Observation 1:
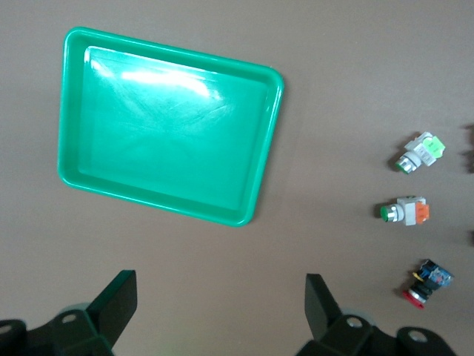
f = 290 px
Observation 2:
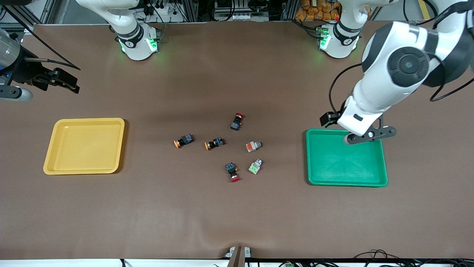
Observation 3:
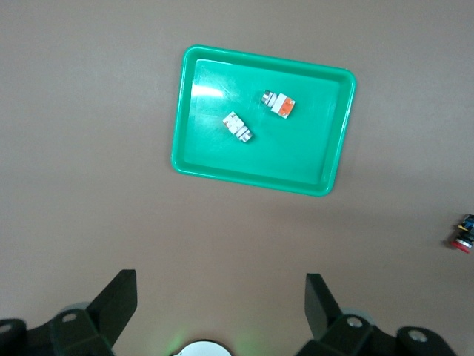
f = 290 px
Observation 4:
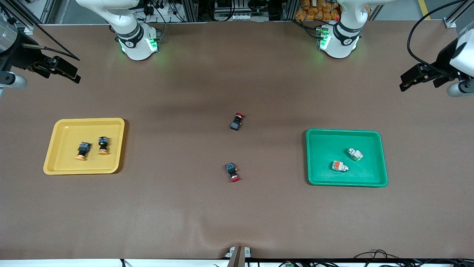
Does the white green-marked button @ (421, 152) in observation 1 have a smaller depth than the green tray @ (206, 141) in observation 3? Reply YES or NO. YES
